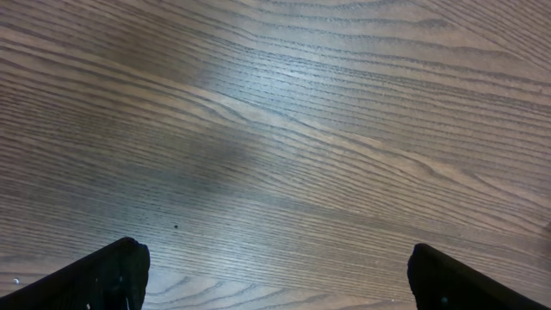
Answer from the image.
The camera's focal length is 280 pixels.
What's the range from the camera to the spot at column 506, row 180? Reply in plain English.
Roughly 30.5 cm.

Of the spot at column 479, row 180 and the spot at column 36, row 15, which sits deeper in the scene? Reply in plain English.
The spot at column 479, row 180, it's more distant.

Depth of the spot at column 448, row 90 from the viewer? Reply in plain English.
The camera is 26.2 cm from the spot at column 448, row 90.

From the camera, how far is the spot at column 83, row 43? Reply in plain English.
Somewhere near 19.1 cm.

